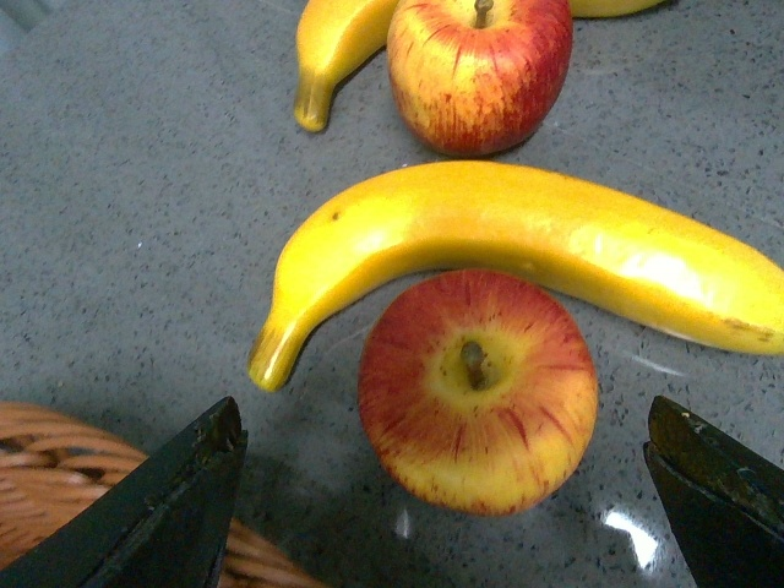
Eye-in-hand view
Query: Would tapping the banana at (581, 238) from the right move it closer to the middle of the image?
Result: yes
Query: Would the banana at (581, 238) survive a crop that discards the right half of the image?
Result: no
